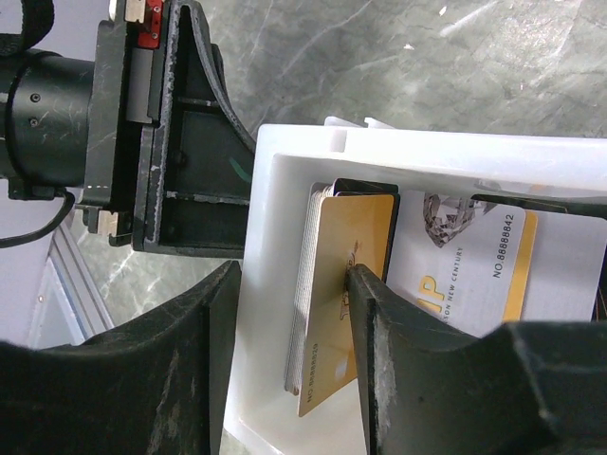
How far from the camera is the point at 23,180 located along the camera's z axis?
0.508 ft

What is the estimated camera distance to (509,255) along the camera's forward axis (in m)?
0.146

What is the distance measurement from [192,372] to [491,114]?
154 mm

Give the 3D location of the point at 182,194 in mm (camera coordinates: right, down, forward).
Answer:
(-52, -12, 150)

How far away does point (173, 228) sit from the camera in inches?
6.07

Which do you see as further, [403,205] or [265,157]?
[403,205]

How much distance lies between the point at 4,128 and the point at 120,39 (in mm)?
57

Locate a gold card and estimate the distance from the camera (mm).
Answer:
(356,228), 145 mm

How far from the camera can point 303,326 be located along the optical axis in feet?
0.471

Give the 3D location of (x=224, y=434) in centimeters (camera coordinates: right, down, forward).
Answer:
(-6.6, 16.0, 28.2)

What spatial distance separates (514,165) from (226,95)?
4.58 inches

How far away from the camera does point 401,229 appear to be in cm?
17.2

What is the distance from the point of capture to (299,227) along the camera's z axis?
14.2 centimetres

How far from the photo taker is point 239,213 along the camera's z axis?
0.532 feet

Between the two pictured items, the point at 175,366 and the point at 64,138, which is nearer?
the point at 175,366

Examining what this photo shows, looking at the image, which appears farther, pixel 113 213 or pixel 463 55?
pixel 463 55

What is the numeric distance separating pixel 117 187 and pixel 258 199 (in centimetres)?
5.4

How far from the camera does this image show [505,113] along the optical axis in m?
0.158

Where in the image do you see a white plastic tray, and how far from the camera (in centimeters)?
(276,190), 13.3 centimeters
